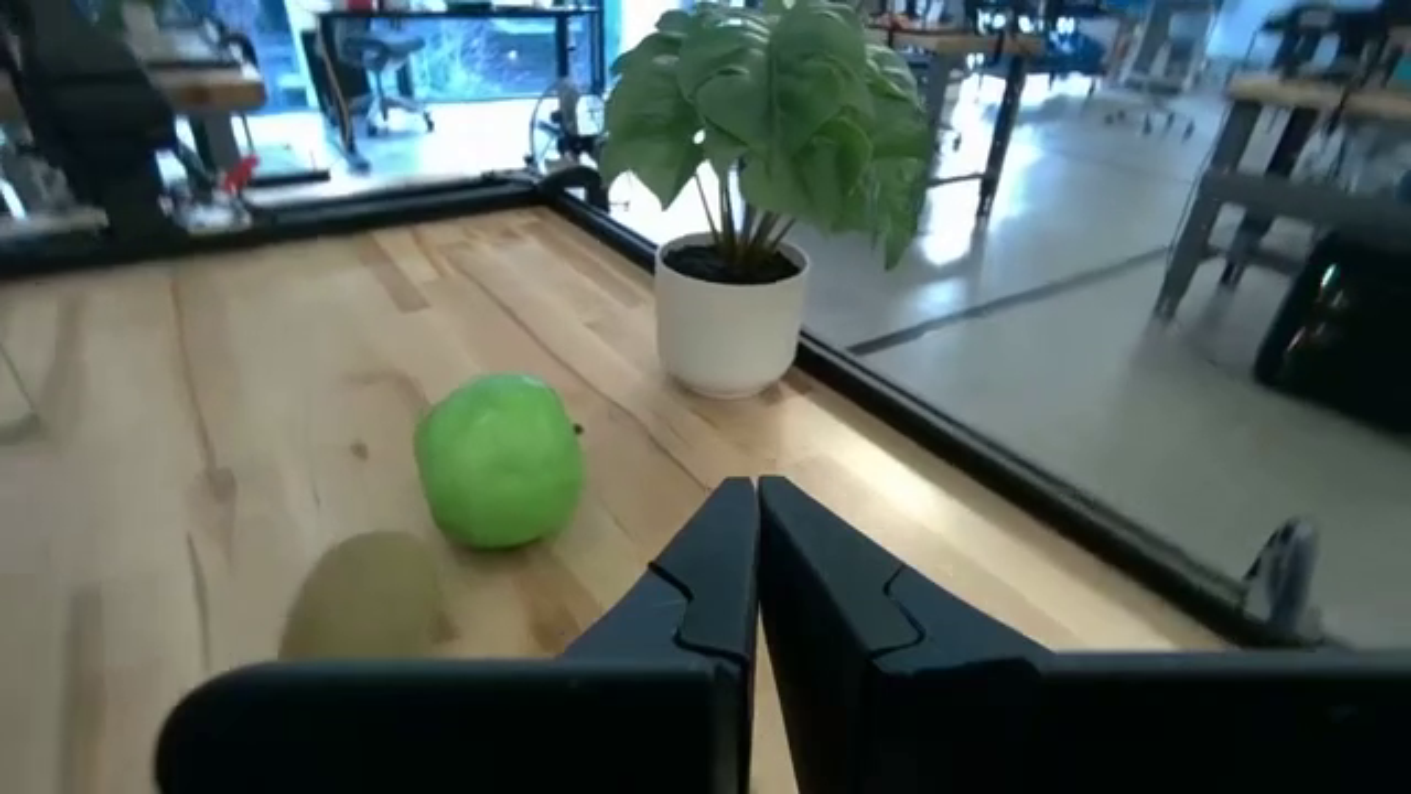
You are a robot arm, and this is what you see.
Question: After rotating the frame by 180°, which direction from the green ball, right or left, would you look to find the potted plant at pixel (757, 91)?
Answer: left

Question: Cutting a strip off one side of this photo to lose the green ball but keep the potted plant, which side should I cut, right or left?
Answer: left

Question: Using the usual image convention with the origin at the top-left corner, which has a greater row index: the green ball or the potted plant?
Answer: the green ball

